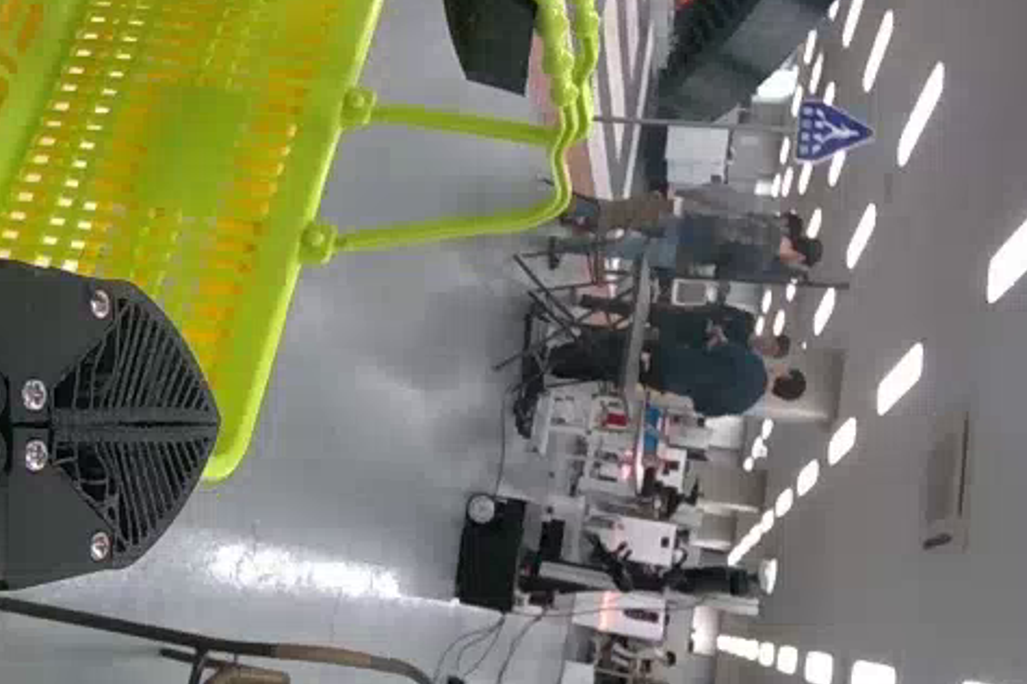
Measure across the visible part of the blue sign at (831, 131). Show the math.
True span ~ 45.9 cm
Endpoints: (798, 128), (869, 136)
Span in the image = sqrt((869 - 798)**2 + (136 - 128)**2) = 71 px
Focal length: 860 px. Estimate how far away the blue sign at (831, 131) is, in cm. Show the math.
Depth = focal length * true span / span in the image = 860 * 45.9 / 71 = 556.0 cm
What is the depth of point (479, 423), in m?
4.610
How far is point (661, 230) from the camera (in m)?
5.314
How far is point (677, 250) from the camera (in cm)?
528.6
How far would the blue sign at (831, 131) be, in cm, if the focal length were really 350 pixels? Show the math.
Depth = focal length * true span / span in the image = 350 * 45.9 / 71 = 226.3 cm
